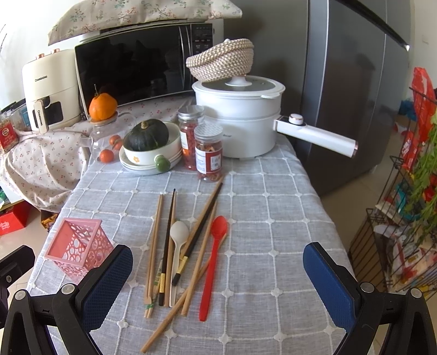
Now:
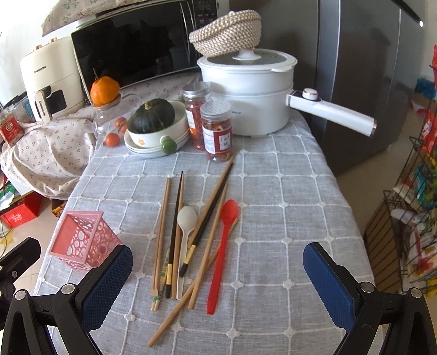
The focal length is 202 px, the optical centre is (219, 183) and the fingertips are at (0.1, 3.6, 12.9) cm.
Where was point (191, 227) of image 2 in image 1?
[183, 240]
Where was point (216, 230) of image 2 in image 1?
[207, 243]
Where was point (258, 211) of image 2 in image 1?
[246, 227]
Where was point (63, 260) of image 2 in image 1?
[59, 263]
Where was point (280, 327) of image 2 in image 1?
[270, 333]
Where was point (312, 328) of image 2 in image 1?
[301, 333]
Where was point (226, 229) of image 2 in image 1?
[216, 243]
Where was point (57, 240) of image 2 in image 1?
[54, 245]
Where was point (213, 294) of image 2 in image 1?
[205, 302]
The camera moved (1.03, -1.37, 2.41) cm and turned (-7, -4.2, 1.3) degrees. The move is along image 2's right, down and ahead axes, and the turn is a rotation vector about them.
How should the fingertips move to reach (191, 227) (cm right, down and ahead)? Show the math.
Match in image 1: (183, 240)
Lens distortion: too large to triangulate
Estimated depth ≈ 31.3 cm
Right of the camera ≈ -4.4 cm
Down from the camera ≈ 7.0 cm
Offset = (right, down, depth) - fingertips = (-4.4, 7.0, 31.3) - (0.1, 3.6, 12.9) = (-4.5, 3.4, 18.4) cm
Between the fingers? no
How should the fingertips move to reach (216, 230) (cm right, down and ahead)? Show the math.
Match in image 1: (207, 243)
Lens distortion: too large to triangulate
Estimated depth ≈ 31.7 cm
Right of the camera = (x - centre x) × depth / focal length = (216 - 219) × 31.7 / 202 = -0.5 cm
Down from the camera = (y - centre y) × depth / focal length = (230 - 183) × 31.7 / 202 = 7.4 cm
Offset = (right, down, depth) - fingertips = (-0.5, 7.4, 31.7) - (0.1, 3.6, 12.9) = (-0.6, 3.8, 18.8) cm
Between the fingers? no
